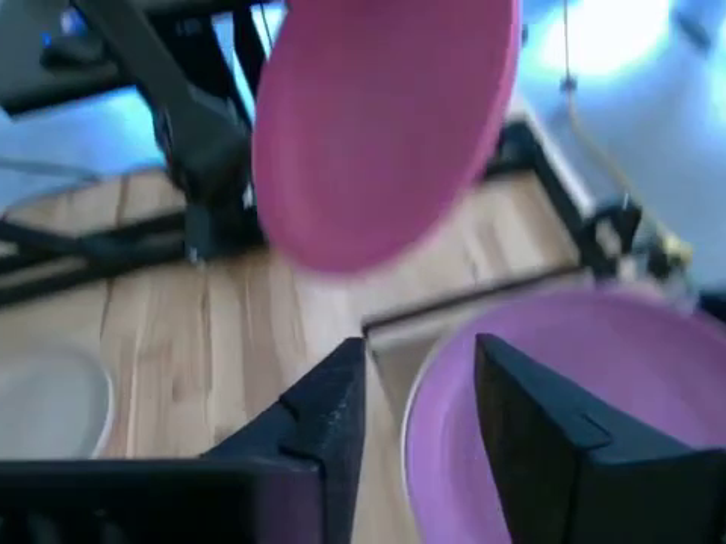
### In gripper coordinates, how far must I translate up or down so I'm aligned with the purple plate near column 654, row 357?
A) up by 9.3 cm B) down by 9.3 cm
B

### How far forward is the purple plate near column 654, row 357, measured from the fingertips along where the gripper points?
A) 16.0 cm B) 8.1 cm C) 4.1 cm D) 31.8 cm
A

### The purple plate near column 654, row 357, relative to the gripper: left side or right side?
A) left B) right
B

